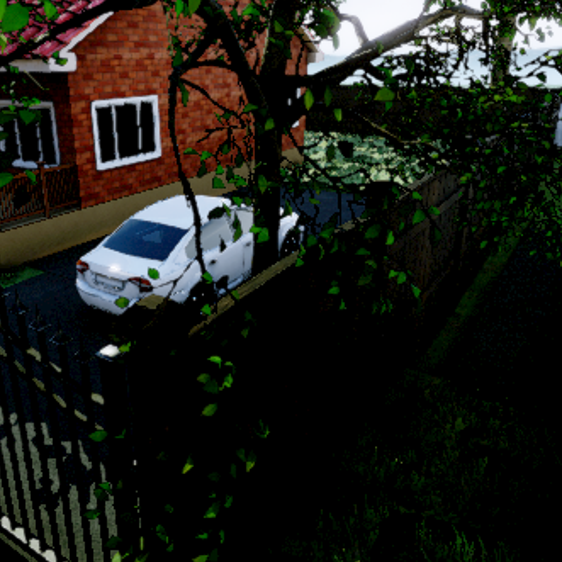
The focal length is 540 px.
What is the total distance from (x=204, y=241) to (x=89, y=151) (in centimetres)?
386

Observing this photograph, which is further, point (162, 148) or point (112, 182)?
point (162, 148)

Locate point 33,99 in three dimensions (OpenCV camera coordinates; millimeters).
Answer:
(-2872, -2102, 5852)

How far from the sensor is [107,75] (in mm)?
10616

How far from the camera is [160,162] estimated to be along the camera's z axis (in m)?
12.6

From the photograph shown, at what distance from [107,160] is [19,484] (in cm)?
846

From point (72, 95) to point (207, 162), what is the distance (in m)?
4.75

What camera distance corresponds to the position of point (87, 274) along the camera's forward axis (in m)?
7.40

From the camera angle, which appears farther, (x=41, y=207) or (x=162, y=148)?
(x=162, y=148)

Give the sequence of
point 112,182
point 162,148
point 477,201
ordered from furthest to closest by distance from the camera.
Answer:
point 162,148, point 112,182, point 477,201

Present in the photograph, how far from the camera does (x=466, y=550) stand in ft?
14.3

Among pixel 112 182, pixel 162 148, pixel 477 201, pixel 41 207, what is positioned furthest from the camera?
pixel 162 148

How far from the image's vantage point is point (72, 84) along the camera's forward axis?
389 inches

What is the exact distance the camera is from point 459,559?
4365 mm

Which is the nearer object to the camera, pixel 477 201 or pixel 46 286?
pixel 477 201

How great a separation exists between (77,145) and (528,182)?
9470mm

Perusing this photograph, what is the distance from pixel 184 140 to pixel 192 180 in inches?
43.9

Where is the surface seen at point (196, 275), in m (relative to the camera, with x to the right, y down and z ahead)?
(-1.23, -0.10, 7.49)

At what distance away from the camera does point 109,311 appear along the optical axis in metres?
7.32

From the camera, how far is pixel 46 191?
9.97m

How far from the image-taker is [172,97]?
2.19 metres

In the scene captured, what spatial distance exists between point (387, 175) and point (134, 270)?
11.4 metres

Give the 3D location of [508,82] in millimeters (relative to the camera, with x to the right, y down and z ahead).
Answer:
(1103, -997, 2794)
